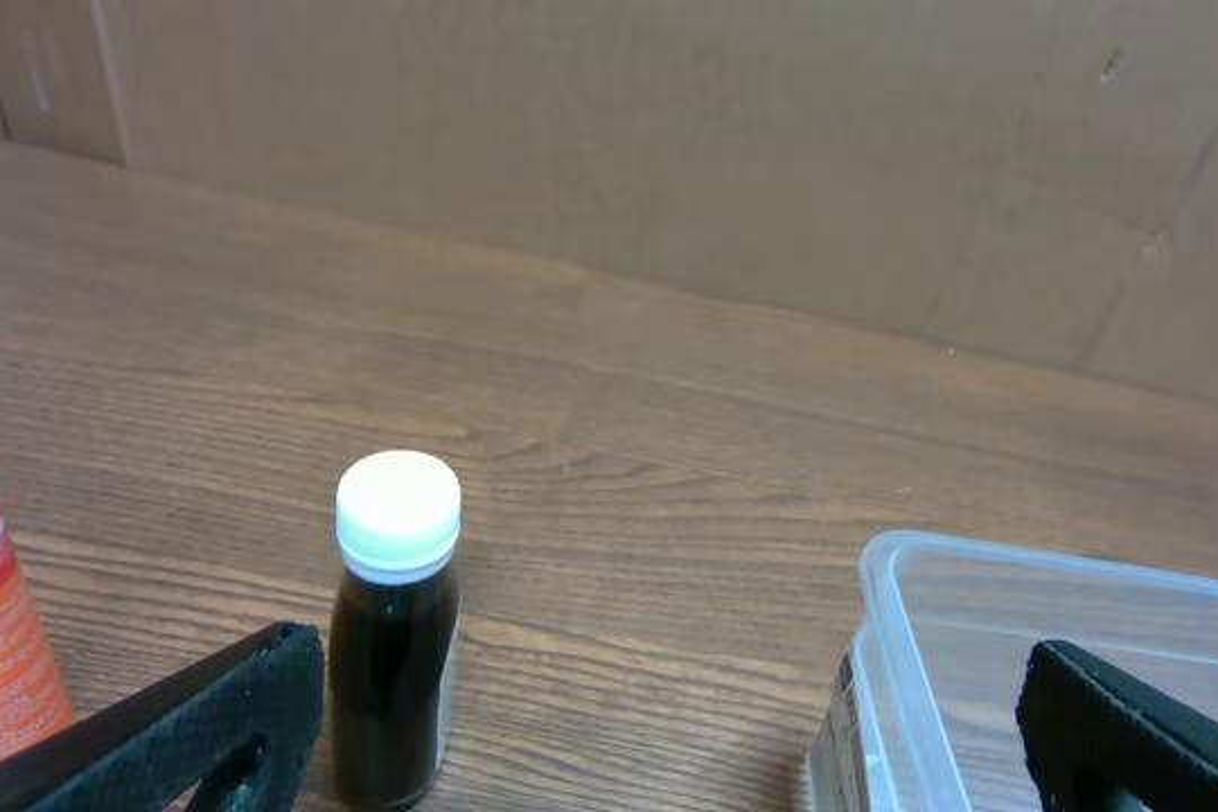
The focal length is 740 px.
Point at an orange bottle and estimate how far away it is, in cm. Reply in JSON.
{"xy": [7, 702], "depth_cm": 19.2}
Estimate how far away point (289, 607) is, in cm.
27.4
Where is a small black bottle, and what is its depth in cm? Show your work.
Location: (400, 495)
Opposite edges: (333, 627), (457, 633)
Apparent size = sqrt((457 - 333)^2 + (633 - 627)^2) = 124 px
True size: about 3.2 cm
Depth = focal length * true size / apparent size = 740 * 3.2 / 124 = 19.1 cm
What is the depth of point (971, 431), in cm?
50.6
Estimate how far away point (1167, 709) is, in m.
0.073
